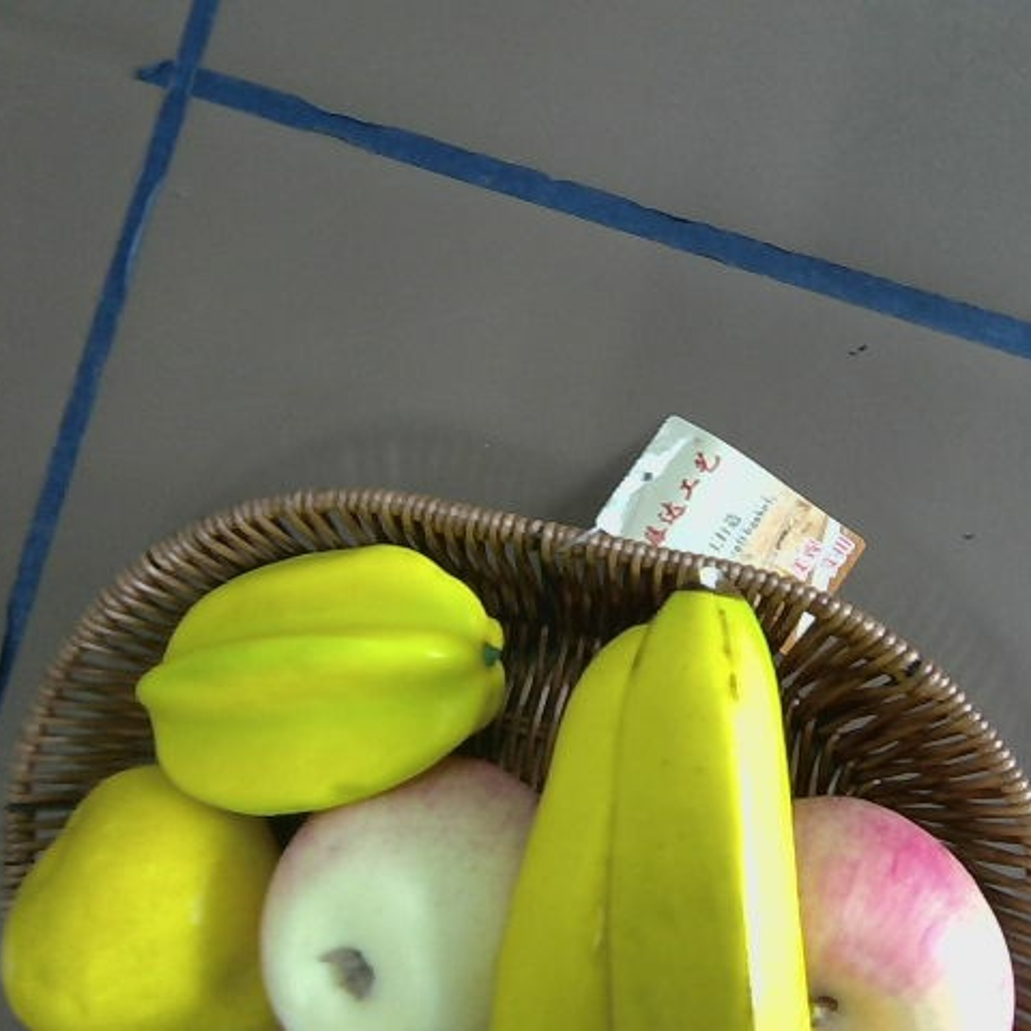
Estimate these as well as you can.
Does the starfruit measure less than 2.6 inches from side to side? No.
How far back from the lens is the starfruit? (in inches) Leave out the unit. 9.9
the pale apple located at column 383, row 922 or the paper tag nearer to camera pale apple
